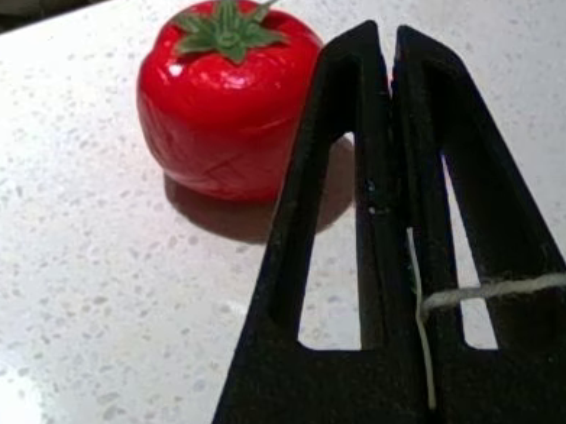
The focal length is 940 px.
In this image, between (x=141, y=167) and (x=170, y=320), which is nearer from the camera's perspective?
(x=170, y=320)

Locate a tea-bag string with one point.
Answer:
(501, 287)

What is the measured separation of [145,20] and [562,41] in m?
0.198

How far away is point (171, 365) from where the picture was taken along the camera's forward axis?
32.4 centimetres

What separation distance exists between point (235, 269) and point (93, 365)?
0.195 feet

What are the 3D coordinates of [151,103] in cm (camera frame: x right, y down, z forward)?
(-4.7, -3.9, 34.2)

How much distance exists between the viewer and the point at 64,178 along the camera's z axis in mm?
389

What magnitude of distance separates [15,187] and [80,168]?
0.087 ft

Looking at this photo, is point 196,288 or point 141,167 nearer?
point 196,288

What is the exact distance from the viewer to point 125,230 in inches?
14.43

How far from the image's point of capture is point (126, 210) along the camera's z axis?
37.4 centimetres

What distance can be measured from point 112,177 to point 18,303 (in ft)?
0.219

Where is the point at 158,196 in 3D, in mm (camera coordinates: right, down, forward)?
(-49, -7, 379)

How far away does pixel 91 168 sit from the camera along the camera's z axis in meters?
0.392

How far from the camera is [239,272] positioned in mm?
347

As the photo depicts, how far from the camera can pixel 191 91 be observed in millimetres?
333

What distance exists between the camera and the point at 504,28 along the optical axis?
17.00 inches
